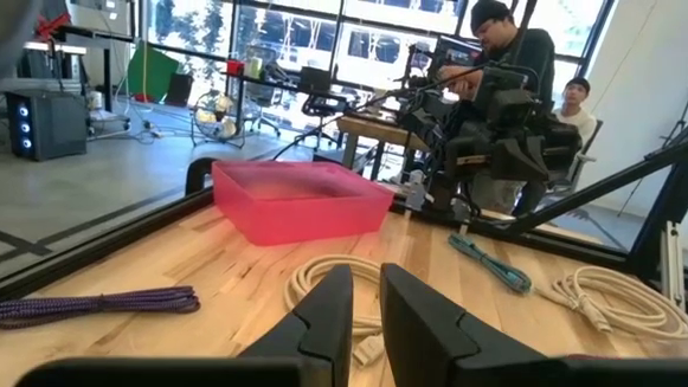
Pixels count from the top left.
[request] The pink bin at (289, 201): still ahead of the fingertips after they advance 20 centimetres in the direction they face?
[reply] Yes
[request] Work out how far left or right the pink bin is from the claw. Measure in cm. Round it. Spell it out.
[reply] Left by seven centimetres
